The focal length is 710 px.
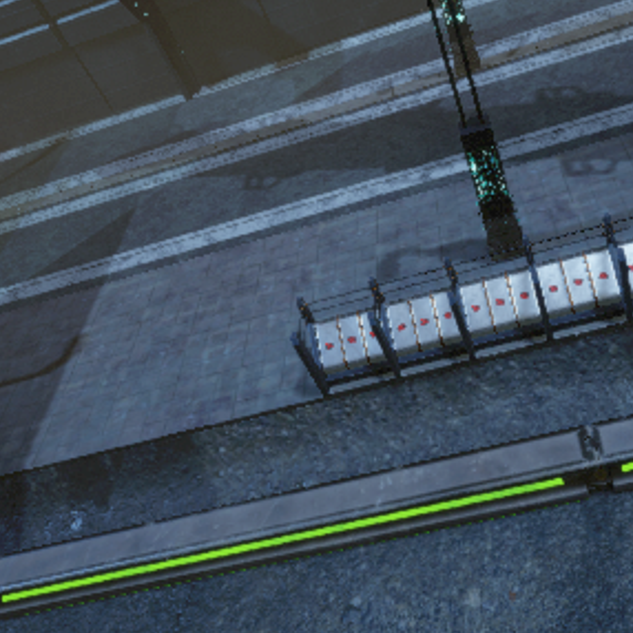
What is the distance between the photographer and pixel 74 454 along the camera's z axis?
12776 mm

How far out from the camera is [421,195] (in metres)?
14.4

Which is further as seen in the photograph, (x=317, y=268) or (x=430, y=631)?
(x=317, y=268)

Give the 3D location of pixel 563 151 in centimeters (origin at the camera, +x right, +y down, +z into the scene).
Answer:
(494, -327, 1356)

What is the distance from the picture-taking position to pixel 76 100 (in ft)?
80.7

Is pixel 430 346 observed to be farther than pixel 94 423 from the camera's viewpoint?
No

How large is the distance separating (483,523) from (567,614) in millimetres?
1761

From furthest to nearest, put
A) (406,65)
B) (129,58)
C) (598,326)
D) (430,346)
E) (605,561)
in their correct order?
1. (129,58)
2. (406,65)
3. (430,346)
4. (598,326)
5. (605,561)

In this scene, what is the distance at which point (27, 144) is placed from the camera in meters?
25.7

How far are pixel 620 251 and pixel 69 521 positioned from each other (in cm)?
1006

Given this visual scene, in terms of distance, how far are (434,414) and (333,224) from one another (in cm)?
546

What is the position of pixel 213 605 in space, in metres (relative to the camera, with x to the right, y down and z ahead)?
(-1.44, 4.28, 10.71)

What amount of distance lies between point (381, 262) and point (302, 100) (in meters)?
8.50

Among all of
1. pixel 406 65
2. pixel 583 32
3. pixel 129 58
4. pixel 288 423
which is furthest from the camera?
pixel 129 58

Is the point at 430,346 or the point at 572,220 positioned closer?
the point at 430,346

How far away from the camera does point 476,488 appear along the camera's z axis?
368 inches

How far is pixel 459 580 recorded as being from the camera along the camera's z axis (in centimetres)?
929

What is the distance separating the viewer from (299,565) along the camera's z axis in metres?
10.6

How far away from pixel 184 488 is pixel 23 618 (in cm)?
317

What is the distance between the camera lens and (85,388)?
46.2 ft

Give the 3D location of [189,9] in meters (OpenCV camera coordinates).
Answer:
(-3.56, -9.08, 22.28)

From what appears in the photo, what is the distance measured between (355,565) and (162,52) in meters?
17.3

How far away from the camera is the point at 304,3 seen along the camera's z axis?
21.8 m
